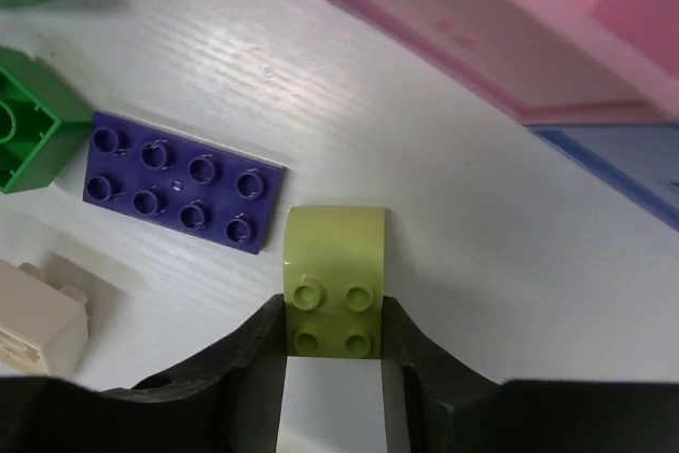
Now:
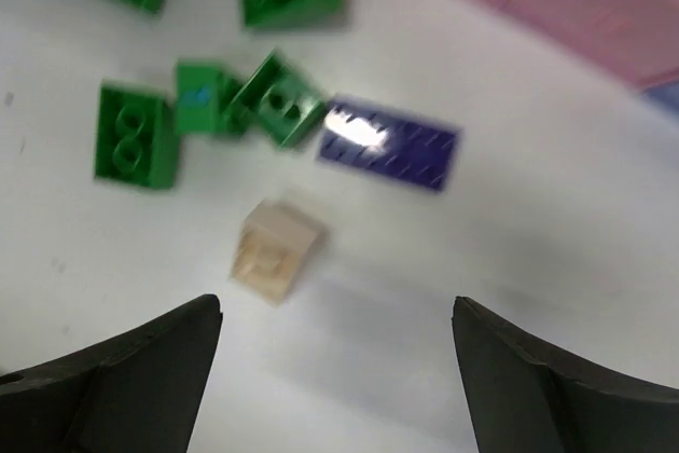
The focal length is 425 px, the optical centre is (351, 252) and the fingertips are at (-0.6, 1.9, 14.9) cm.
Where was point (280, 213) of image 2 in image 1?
[29, 277]
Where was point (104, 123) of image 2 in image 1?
out of view
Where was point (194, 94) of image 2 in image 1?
out of view
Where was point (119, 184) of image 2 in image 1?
out of view
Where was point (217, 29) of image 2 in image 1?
out of view
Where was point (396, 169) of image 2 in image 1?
[192, 222]
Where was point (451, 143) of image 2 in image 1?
[266, 189]
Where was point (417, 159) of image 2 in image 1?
[222, 207]
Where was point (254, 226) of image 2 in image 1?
out of view
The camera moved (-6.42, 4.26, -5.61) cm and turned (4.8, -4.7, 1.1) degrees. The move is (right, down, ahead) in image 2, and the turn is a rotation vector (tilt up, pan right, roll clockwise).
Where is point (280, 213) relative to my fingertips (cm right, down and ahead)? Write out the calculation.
Same point in image 1: (29, 277)
Lens distortion: small
With the camera's turn undone = (29, 277) rotated by (-4.8, 4.7, -1.1) degrees = (79, 316)
Parallax in x = 79 - 280 = -201 px
Pixels from centre = 79 - 351 = -272 px
Depth = (focal length * move right - pixels from centre * move ahead) / parallax = (425 * (-6.42) - (-272) * (-5.61)) / (-201) = (-2728.5 - 1525.92) / (-201) = -4254.42 / (-201) = 21.2 cm
Right of the camera = (x - centre x) * depth / focal length = (280 - 351) * 21.2 / 425 = -3.5 cm
Down from the camera = (y - centre y) * depth / focal length = (213 - 252) * 21.2 / 425 = -1.9 cm
Offset = (right, down, depth) - fingertips = (-3.5, -1.9, 21.2) - (-0.6, 1.9, 14.9) = (-2.9, -3.8, 6.3) cm
Would closing now pinch that exact spot? no
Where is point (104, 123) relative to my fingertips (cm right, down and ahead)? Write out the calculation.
Same point in image 1: out of view, so can't triangulate
Depth ≈ 20.2 cm
Right of the camera ≈ -11.9 cm
Down from the camera ≈ -6.2 cm
Offset = (right, down, depth) - fingertips = (-11.9, -6.2, 20.2) - (-0.6, 1.9, 14.9) = (-11.3, -8.1, 5.3) cm
Would closing now pinch that exact spot? no
